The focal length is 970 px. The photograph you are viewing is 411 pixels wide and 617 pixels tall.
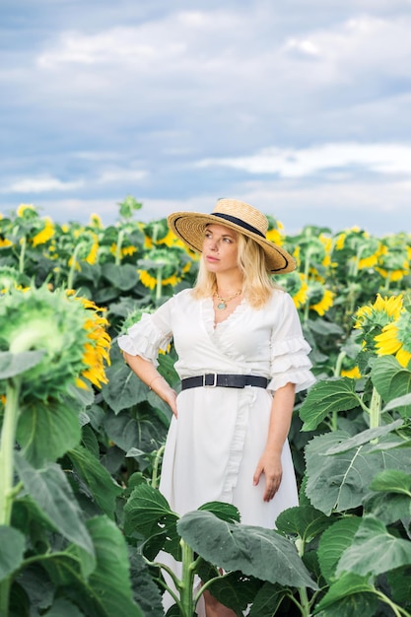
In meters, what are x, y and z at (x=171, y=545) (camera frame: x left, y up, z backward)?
(0.09, -0.61, -2.49)

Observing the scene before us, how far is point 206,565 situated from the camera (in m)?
2.42

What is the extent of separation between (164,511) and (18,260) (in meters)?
4.30

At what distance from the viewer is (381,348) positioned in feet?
7.09

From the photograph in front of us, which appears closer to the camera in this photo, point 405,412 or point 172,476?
point 405,412

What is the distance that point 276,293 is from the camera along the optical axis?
11.0 ft

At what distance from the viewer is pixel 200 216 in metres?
3.42

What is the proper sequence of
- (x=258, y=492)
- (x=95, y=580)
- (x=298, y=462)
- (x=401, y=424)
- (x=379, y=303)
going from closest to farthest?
(x=95, y=580)
(x=401, y=424)
(x=379, y=303)
(x=258, y=492)
(x=298, y=462)

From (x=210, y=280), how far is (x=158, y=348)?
1.08 ft

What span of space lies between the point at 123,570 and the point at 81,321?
39cm

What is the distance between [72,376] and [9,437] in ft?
0.46

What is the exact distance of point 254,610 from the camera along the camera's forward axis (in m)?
2.25

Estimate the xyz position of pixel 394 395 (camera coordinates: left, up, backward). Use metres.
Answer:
(-0.43, -0.20, -2.18)

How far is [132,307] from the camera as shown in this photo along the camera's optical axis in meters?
5.55

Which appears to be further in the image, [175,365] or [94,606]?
[175,365]

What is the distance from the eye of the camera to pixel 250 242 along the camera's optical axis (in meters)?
3.37

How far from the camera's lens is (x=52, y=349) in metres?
1.50

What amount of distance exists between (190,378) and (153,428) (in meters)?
1.30

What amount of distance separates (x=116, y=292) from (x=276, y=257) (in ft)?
10.1

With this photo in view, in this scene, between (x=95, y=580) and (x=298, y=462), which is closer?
(x=95, y=580)

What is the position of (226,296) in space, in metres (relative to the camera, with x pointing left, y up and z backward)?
(-0.07, 0.04, -3.37)

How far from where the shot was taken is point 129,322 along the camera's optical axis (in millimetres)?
3977

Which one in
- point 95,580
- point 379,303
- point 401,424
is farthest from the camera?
point 379,303
